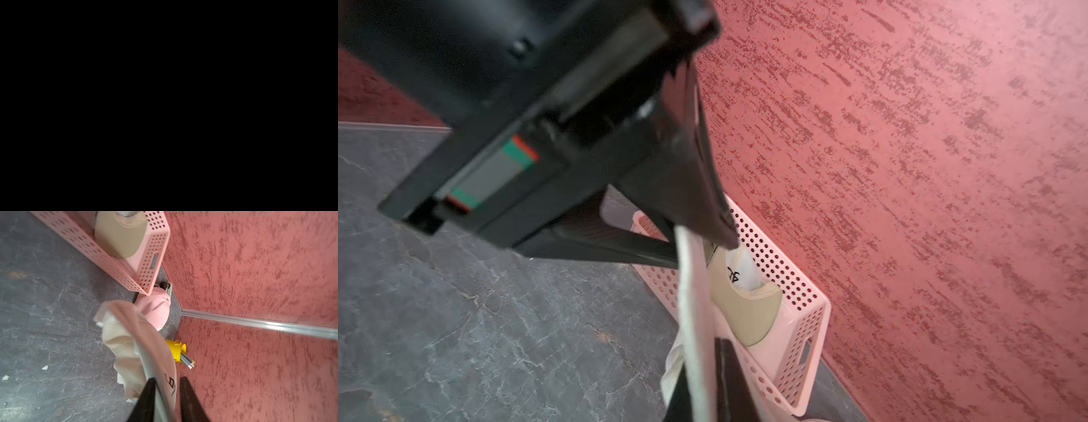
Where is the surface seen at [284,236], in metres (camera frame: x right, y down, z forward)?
(0.333, -0.211, 0.338)

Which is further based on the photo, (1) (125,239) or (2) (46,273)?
(1) (125,239)

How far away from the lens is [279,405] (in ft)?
1.81

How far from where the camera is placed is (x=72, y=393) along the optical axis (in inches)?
11.56

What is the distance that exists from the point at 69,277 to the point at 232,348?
80.9 centimetres

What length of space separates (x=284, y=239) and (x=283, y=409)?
0.67 metres

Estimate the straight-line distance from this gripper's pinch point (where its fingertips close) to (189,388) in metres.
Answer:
0.02

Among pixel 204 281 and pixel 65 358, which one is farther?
pixel 204 281

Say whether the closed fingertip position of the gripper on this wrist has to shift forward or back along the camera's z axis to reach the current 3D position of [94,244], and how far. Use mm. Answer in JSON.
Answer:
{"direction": "forward", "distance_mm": 129}

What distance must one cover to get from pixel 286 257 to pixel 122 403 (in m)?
0.75

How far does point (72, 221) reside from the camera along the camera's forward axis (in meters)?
0.18

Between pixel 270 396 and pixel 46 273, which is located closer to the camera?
pixel 46 273

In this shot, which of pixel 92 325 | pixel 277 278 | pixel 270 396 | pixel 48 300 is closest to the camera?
pixel 48 300

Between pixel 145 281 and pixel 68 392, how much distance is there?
341 millimetres

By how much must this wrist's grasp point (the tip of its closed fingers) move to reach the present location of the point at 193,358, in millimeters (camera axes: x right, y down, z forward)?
(168, 208, 677)

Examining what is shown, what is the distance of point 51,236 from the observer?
223 mm

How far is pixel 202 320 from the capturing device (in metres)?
0.87

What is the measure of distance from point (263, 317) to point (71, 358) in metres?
0.88

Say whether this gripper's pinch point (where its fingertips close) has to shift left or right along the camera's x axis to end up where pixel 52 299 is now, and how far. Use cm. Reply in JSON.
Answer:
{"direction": "left", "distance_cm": 23.0}

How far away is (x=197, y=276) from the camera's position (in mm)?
592

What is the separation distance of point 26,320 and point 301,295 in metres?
0.84

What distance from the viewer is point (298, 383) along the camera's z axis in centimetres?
56.4

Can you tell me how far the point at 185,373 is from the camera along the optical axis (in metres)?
0.75

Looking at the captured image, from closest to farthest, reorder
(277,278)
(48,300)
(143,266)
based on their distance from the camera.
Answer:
1. (48,300)
2. (143,266)
3. (277,278)

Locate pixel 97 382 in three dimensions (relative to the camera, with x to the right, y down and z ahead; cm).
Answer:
(-20.7, 18.5, 35.1)

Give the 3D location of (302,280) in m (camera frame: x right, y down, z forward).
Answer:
(0.484, -0.118, 0.425)

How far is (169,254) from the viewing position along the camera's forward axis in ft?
1.76
